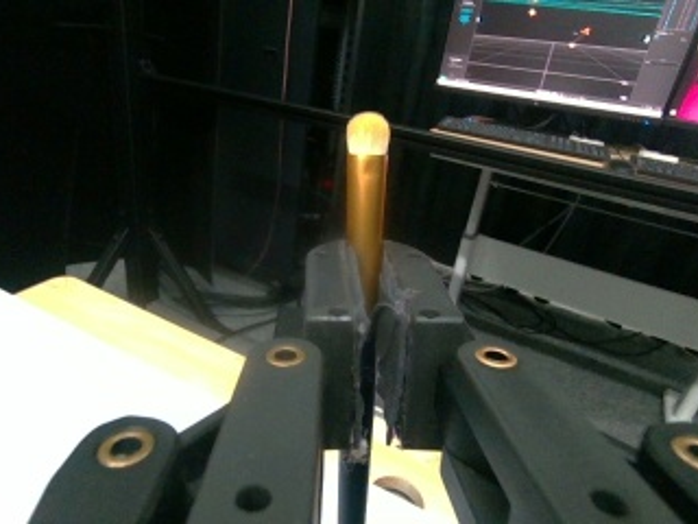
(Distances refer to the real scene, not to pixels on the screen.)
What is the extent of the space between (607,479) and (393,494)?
427mm

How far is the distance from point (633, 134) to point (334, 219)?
3.276ft

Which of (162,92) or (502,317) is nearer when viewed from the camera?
(162,92)

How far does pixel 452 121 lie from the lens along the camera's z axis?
1454 mm

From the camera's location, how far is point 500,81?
145.9 centimetres

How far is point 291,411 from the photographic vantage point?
0.06 meters

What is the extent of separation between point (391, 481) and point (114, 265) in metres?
1.38

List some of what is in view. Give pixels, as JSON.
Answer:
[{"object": "thin pen", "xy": [365, 208]}]

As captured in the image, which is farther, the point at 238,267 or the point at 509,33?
the point at 238,267

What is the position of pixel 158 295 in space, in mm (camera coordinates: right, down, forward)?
(-694, 123, 1675)

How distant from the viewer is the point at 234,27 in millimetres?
1340

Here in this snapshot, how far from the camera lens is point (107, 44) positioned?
4.242ft

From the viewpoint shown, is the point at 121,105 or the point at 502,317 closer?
the point at 121,105

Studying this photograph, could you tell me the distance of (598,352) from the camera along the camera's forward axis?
1.89 m

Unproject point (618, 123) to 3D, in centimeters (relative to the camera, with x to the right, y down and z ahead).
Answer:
(79.2, -40.9, 145.2)

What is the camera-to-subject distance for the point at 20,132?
118.9cm

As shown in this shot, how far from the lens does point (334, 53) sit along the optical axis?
162.1cm

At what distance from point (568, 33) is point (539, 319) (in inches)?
44.68
